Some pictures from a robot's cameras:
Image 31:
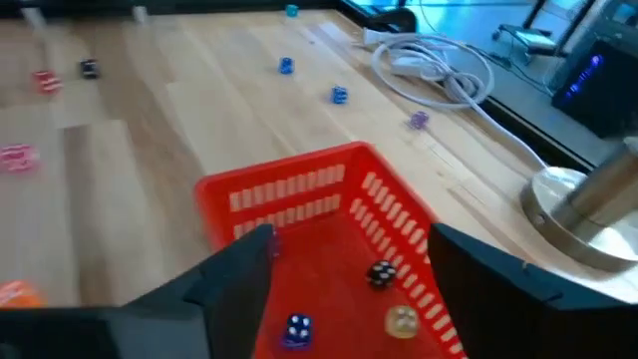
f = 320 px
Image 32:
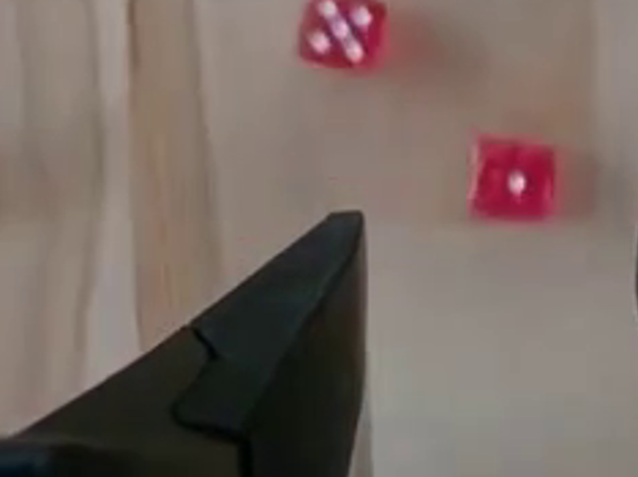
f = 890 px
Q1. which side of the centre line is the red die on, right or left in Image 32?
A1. right

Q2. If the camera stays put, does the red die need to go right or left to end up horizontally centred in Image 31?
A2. right

